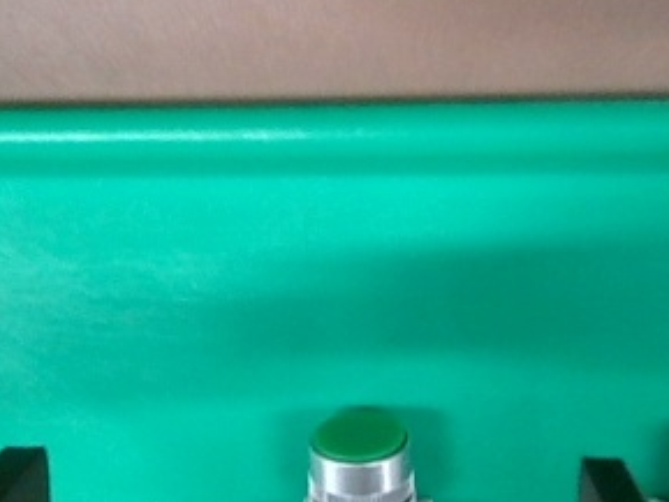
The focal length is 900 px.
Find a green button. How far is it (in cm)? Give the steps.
Pixel: (359, 436)
Endpoints: (313, 434), (406, 434)
Span in the image = 406 − 313 = 93 px
Physical span ≈ 2.5 cm
Depth = focal length × physical span ÷ span in the image = 900 × 2.5 ÷ 93 = 24.2 cm
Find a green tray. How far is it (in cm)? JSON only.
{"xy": [144, 292], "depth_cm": 24.6}
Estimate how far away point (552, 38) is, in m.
0.22
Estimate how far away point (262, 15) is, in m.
0.23
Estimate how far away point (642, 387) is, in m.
0.24
